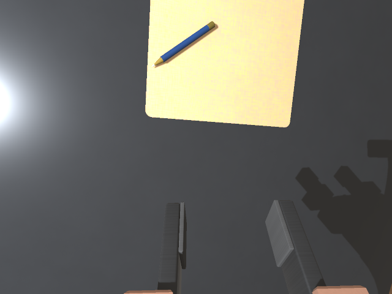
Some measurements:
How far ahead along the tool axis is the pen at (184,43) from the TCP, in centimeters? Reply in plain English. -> Ignoring sideways offset, the pen at (184,43) is ahead of the fingertips along the gripper's axis by 28.7 cm.
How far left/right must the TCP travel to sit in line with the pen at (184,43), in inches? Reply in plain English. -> Taken left-right from the claw, the pen at (184,43) is located 1.2 in left.
